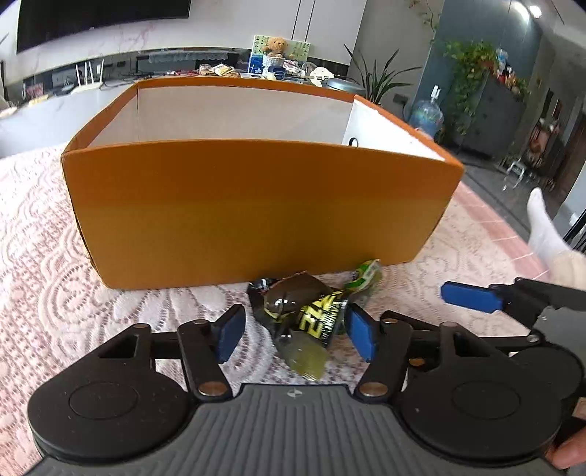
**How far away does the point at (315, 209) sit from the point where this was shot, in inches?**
Approximately 7.0in.

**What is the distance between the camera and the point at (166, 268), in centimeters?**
Roughly 17.8cm.

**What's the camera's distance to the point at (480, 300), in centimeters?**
It's 16.9cm away.

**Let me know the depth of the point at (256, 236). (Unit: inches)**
That's 7.1in.

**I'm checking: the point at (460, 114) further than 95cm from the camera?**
Yes.

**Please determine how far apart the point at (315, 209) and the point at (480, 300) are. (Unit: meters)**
Approximately 0.143m.

